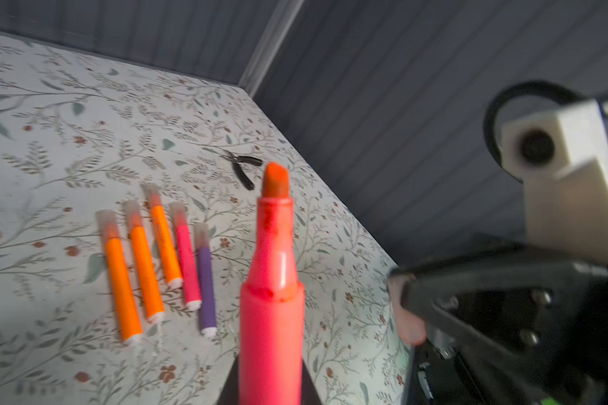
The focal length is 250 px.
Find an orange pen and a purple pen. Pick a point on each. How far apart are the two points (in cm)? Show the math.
Orange pen: pixel (125, 305), depth ~ 22.2 cm
Purple pen: pixel (207, 313), depth ~ 25.9 cm
Offset in the image plane ~ 6.7 cm
Depth offset = 25.9 - 22.2 = 3.7 cm
Distance = sqrt(offset in the image plane**2 + depth offset**2) = sqrt(6.7**2 + 3.7**2) = 7.7 cm
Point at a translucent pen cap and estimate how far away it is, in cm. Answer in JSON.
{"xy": [177, 209], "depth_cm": 32.3}
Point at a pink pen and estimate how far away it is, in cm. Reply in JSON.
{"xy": [192, 295], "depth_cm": 26.0}
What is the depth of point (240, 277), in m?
0.328
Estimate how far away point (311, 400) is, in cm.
7.0
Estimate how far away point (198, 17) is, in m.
0.547
